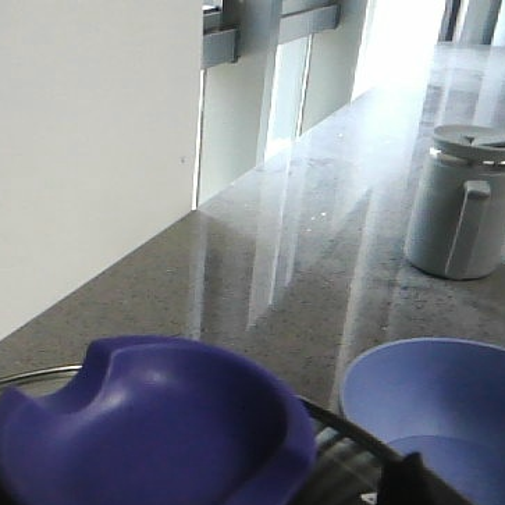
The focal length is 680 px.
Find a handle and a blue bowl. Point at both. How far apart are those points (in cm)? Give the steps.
Handle: at (477, 191), depth ≈ 58.1 cm
Blue bowl: at (175, 445), depth ≈ 13.3 cm
Gap across the image ≈ 27.4 cm
Depth gap = 58.1 - 13.3 = 44.8 cm
Total distance = √(gap across the image² + depth gap²) = √(27.4² + 44.8²) = 52.5 cm
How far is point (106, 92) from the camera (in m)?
0.55
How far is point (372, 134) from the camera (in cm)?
108.4
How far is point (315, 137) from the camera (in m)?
1.05
